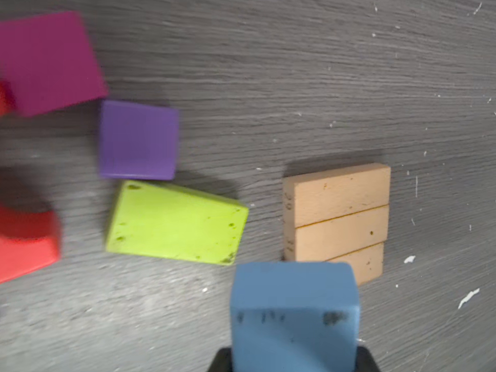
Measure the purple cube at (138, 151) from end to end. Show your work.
Real span ≈ 2.9 cm
Endpoints: (137, 179), (140, 104)
Span in pixels = √((140 − 137)² + (179 − 104)²) = 75 px
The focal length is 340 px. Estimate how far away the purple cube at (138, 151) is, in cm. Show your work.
Depth = focal length × real span / span in pixels = 340 × 2.9 / 75 = 13.1 cm
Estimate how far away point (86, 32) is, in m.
0.139
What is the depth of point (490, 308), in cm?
36.9
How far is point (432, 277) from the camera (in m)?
0.301
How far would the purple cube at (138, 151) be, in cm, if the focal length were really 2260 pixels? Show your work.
Depth = focal length × real span / span in pixels = 2260 × 2.9 / 75 = 87.4 cm
